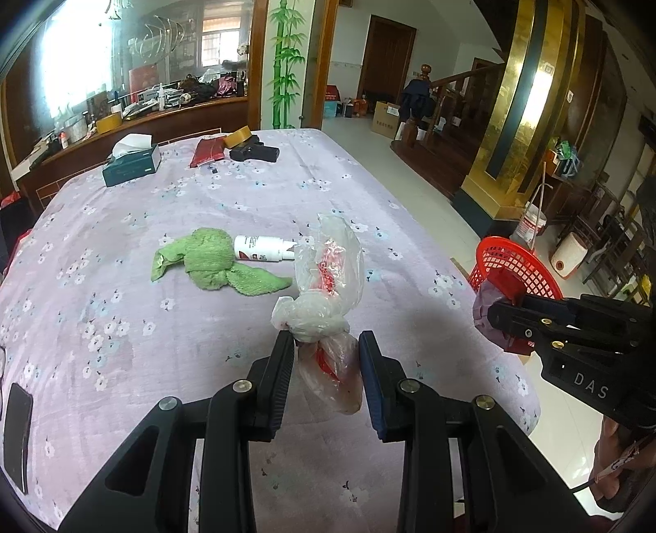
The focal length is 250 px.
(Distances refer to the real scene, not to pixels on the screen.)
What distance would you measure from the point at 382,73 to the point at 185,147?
4.748 m

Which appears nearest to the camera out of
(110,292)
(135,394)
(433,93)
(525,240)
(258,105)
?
(135,394)

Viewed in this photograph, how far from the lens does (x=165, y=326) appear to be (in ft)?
0.771

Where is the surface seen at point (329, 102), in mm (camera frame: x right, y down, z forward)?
(39, -2774, 3431)

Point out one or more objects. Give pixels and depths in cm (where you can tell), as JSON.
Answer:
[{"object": "white spray bottle", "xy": [262, 248], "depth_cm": 29.7}, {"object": "knotted clear plastic bag", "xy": [328, 279]}, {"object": "tissue box", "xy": [131, 162], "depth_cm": 41.2}, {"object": "green cloth", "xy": [213, 262], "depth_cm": 24.2}, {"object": "red pouch", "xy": [206, 149], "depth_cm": 51.6}, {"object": "purple flowered tablecloth", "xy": [122, 229], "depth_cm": 32.9}]

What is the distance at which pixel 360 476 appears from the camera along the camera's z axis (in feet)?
0.514

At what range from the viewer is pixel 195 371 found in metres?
0.209

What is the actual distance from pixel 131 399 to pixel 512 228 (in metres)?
2.489

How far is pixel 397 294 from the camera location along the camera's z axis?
11.76 inches

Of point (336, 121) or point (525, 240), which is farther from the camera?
point (336, 121)

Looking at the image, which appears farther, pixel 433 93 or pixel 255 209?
pixel 433 93

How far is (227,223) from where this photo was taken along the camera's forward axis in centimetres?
35.7

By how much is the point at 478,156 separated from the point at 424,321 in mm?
2023

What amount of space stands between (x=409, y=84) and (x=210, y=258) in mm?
3003

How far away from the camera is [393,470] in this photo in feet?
0.524

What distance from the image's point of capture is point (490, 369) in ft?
0.747

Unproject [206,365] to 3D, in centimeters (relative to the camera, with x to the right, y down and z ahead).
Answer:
(-11.8, 9.1, 21.5)

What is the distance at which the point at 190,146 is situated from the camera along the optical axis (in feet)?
1.811
